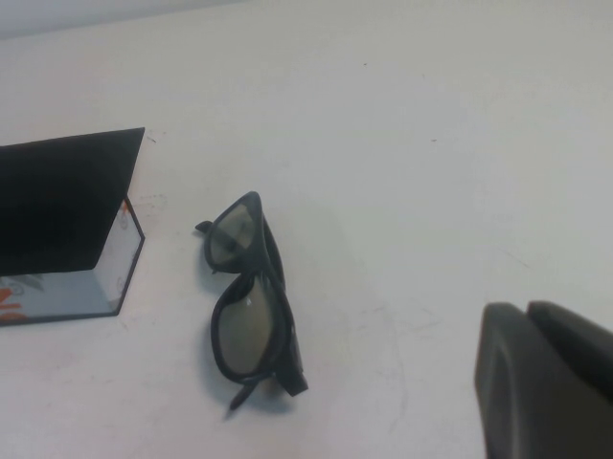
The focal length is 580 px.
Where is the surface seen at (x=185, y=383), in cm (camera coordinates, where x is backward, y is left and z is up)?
(-30.0, 6.1, -7.3)

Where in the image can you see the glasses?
[246,331]

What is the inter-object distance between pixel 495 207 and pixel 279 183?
15.1 cm

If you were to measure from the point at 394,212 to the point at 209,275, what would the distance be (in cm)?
12.5

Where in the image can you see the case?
(58, 200)

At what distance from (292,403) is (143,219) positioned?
194 millimetres

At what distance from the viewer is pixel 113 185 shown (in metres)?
0.37

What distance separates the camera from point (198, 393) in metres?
0.29

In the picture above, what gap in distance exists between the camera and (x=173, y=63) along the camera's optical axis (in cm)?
60.8

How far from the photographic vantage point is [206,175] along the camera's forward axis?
0.44 m

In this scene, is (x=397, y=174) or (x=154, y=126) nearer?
(x=397, y=174)

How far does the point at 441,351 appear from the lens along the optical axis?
0.29 meters

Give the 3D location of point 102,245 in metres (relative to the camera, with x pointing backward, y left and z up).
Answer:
(-0.331, 0.114, -0.002)

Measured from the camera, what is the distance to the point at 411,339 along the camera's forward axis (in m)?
0.30

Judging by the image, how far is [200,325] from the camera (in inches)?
12.94

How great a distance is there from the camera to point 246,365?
28.8cm

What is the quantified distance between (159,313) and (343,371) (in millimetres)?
118

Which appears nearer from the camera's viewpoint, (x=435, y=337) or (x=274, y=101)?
(x=435, y=337)

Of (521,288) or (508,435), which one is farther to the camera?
(521,288)
